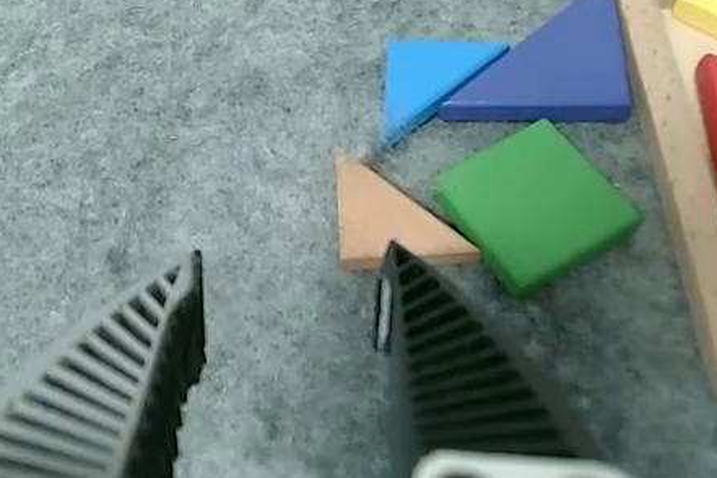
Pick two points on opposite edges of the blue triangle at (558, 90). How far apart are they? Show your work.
True size ~ 2.6 cm
Opposite edges: (520, 42), (581, 120)
Apparent size = sqrt((581 - 520)**2 + (120 - 42)**2) = 99 px
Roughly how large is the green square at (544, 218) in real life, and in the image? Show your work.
True size ~ 3.3 cm
Opposite edges: (501, 141), (572, 268)
Apparent size = sqrt((572 - 501)**2 + (268 - 141)**2) = 145 px
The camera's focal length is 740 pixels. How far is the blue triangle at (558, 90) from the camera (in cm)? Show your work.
Depth = focal length * true size / apparent size = 740 * 2.6 / 99 = 19.4 cm
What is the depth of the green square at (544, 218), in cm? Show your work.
Depth = focal length * true size / apparent size = 740 * 3.3 / 145 = 16.8 cm
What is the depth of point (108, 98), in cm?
20.1
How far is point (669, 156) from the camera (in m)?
0.177
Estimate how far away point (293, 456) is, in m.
0.155
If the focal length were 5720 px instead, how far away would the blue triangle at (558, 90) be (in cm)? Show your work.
Depth = focal length * true size / apparent size = 5720 * 2.6 / 99 = 150.2 cm
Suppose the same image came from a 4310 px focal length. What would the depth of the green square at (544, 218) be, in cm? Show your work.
Depth = focal length * true size / apparent size = 4310 * 3.3 / 145 = 98.1 cm
